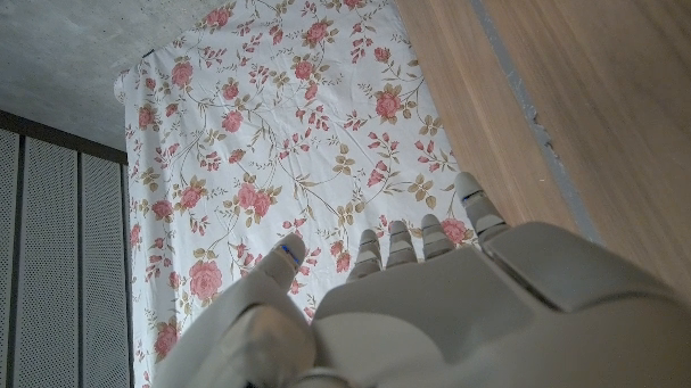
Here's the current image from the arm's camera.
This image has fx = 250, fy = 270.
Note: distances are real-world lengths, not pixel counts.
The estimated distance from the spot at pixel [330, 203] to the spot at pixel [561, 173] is 40 cm.
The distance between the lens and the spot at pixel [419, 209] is 51 cm.
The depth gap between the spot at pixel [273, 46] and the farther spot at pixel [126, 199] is 67 cm.
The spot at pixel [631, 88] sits 15 cm from the camera.
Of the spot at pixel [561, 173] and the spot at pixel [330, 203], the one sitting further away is the spot at pixel [330, 203].
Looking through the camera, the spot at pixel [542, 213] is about 27 cm away.
